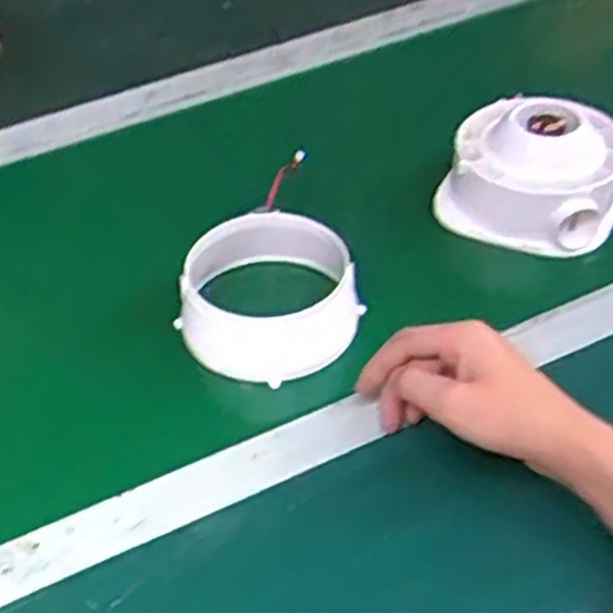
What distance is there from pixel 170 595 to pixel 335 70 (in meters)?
0.577

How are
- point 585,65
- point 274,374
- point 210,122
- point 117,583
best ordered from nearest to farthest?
point 117,583
point 274,374
point 210,122
point 585,65

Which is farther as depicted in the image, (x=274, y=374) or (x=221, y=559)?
(x=274, y=374)

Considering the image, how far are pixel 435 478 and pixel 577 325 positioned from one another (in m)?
0.184

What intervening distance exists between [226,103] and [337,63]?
0.120 metres

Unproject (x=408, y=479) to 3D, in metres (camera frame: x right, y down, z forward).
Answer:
(0.060, 0.104, 0.482)

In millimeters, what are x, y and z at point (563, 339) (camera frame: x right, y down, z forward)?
(181, 27, 599)

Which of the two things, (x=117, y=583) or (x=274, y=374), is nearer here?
(x=117, y=583)

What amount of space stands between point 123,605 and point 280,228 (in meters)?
0.297

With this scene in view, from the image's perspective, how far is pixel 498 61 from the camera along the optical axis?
1149mm

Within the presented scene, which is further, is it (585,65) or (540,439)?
(585,65)

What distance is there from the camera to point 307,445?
51.6cm

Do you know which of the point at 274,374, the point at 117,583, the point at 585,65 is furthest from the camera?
the point at 585,65

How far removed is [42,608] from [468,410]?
0.858 feet

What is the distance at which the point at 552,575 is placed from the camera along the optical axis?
0.436 m

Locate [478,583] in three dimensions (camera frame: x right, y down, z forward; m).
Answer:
(0.095, 0.152, 0.438)

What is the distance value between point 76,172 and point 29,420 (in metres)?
0.259

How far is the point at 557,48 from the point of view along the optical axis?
114.4 centimetres

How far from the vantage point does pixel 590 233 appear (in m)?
0.654

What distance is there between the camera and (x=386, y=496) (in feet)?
1.553

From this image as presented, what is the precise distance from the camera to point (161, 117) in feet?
2.558

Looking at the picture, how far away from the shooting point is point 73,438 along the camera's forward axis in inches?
33.89

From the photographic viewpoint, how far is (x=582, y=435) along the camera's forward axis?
0.444 meters
